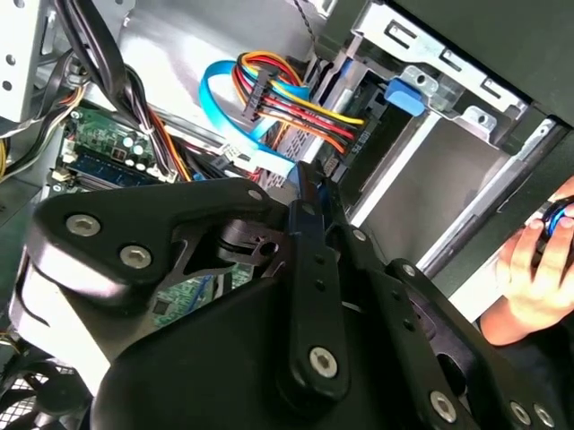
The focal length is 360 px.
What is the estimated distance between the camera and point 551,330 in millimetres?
514

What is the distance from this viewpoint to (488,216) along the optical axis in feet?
0.55

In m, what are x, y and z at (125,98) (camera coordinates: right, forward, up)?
(-0.099, 0.218, 0.071)

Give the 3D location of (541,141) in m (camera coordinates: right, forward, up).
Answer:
(0.112, 0.153, 0.031)

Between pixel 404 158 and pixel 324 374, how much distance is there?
0.13 m

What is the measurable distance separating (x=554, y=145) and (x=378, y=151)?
7.4cm

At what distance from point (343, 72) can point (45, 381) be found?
365 millimetres

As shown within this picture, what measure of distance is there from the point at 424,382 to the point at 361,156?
0.12 meters

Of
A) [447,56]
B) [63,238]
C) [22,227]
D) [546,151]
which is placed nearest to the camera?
[63,238]

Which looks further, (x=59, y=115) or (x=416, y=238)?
(x=59, y=115)

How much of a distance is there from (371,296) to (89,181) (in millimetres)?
276

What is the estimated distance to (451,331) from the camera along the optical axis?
0.328ft

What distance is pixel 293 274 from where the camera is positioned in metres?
0.08

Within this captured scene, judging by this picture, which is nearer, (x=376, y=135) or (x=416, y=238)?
(x=376, y=135)

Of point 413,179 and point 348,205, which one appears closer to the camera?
point 348,205

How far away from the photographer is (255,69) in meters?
0.16

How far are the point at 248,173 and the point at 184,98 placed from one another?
0.09m

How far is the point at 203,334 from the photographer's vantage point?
6.7 cm

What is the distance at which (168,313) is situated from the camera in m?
0.40

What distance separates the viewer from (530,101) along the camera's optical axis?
0.14 meters

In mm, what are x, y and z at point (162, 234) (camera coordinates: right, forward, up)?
(-27, 78, -5)

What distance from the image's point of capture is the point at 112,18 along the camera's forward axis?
20.9 centimetres

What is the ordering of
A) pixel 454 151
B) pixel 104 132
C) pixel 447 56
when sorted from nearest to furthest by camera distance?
pixel 447 56 → pixel 454 151 → pixel 104 132
